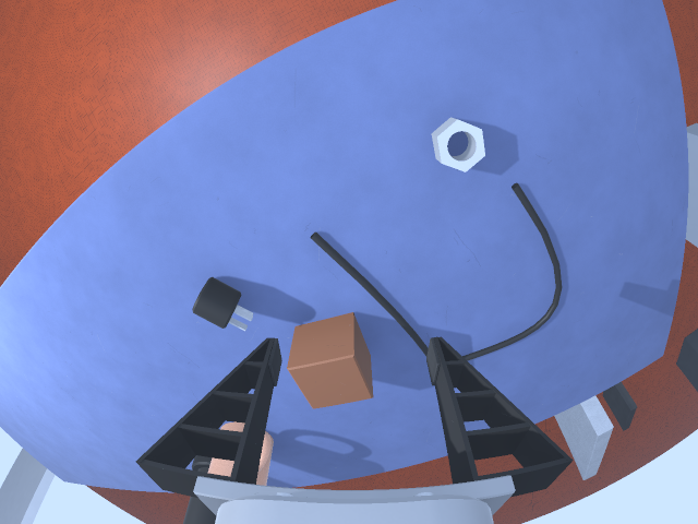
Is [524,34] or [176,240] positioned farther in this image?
[176,240]

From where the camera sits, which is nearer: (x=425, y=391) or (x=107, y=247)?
(x=107, y=247)

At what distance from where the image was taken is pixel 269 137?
223 mm

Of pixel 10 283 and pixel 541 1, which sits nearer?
pixel 541 1

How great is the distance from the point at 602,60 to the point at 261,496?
1.085ft

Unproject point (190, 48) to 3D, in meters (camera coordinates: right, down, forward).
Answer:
(-0.485, -0.651, 0.821)

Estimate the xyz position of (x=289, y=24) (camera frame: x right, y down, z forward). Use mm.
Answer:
(-171, -681, 804)

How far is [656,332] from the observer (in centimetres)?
32.2

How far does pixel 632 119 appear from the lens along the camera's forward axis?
20.4 centimetres

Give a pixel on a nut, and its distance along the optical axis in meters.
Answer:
(468, 154), 0.219 meters

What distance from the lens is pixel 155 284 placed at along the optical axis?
28.3 centimetres

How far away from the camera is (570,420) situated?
1274 mm

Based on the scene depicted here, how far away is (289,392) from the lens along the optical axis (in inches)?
13.72

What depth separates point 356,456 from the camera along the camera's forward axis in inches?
16.44

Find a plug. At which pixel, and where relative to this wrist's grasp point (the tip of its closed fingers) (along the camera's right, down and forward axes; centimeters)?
(220, 305), offset (-10.2, -0.3, 11.4)

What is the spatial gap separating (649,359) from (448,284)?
384 millimetres

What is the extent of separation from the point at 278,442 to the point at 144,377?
0.19 m

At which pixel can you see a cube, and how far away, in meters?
(331, 361), 0.249 meters

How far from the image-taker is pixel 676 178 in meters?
0.22

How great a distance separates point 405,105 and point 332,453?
1.384 ft
